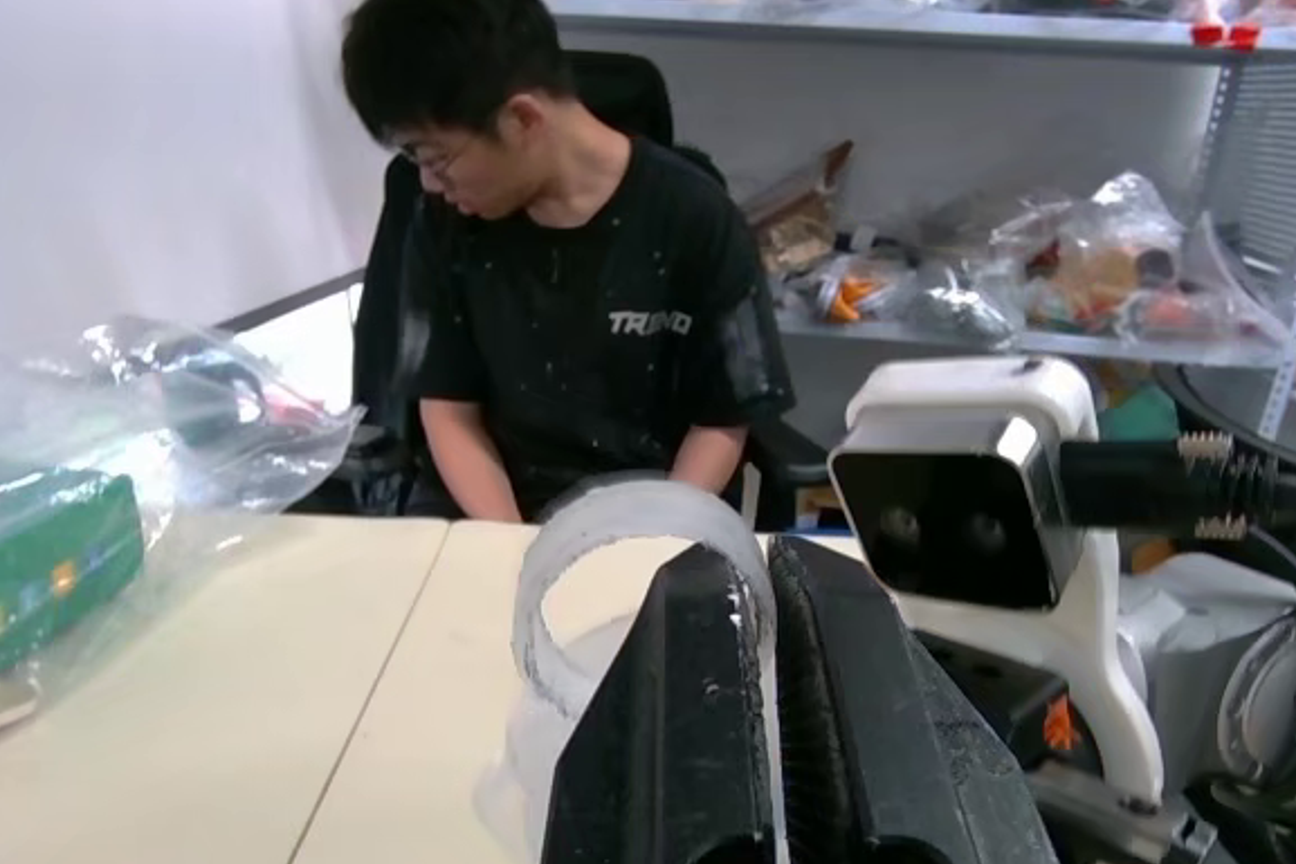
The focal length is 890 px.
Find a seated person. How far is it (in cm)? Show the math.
Pixel: (564, 297)
Edges: (418, 254), (727, 194)
Apparent size = sqrt((727 - 418)**2 + (254 - 194)**2) = 315 px
Physical size ~ 35.9 cm
Depth = focal length * physical size / apparent size = 890 * 35.9 / 315 = 101.4 cm
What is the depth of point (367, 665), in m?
0.482
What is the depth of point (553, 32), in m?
0.866
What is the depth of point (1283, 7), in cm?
122.0
